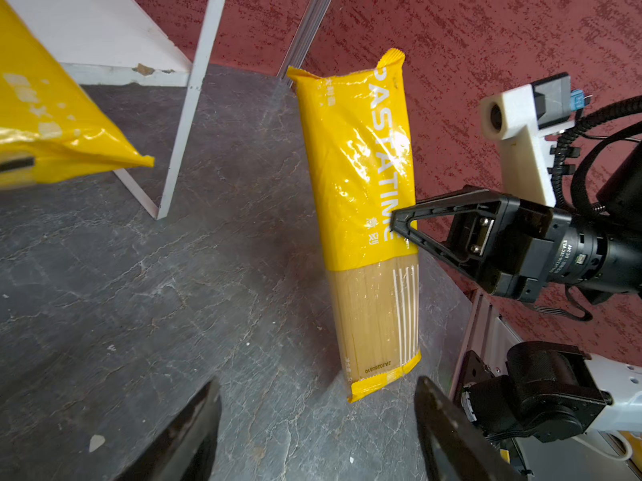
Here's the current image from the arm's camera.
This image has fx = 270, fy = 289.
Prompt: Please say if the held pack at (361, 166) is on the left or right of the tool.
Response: Right

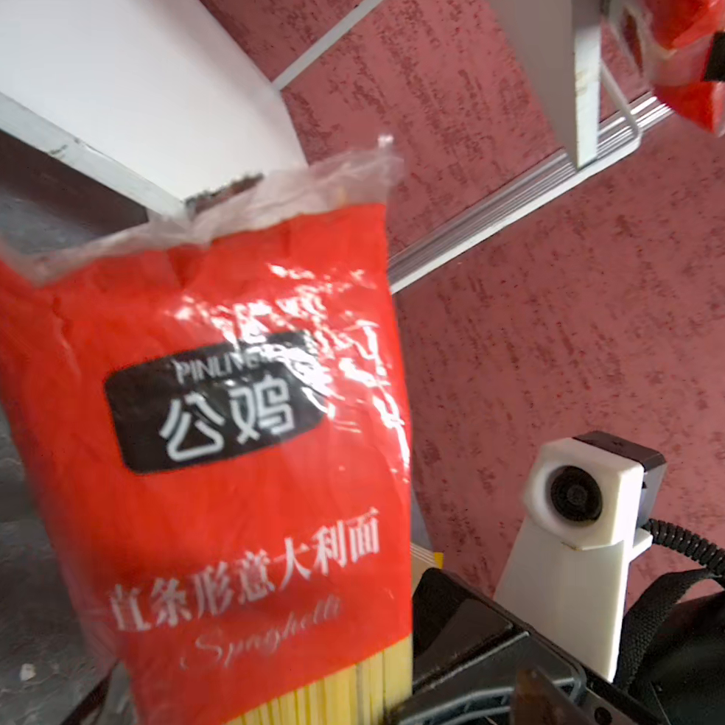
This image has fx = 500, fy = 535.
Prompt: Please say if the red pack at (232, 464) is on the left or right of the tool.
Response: Left

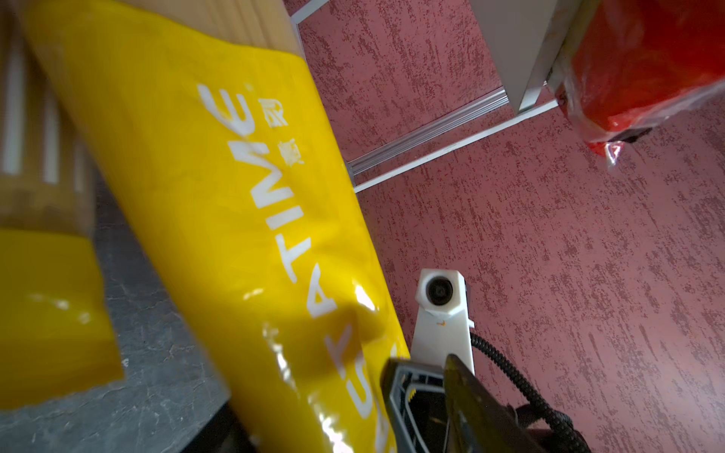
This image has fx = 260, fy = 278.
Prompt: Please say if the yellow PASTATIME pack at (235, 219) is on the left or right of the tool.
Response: Left

